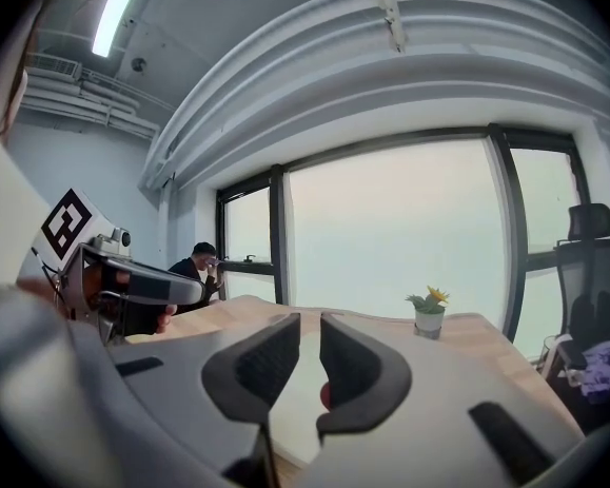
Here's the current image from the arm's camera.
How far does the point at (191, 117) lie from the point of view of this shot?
84.1 cm.
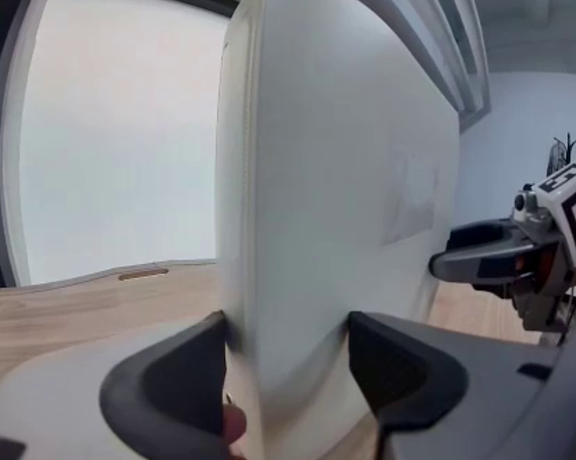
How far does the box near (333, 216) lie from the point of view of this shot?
7.8 cm.
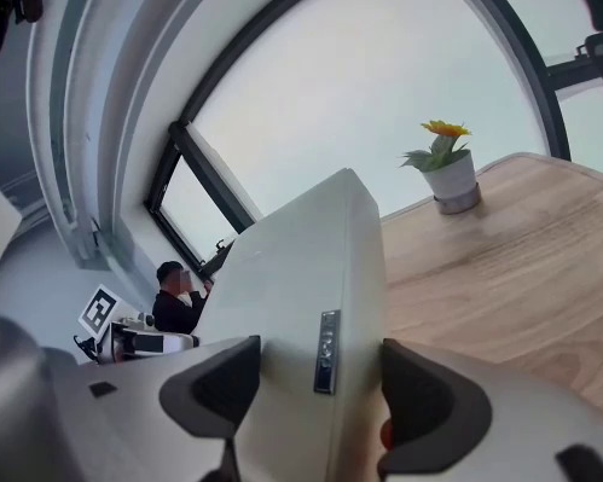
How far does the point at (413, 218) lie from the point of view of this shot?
39.6 cm.
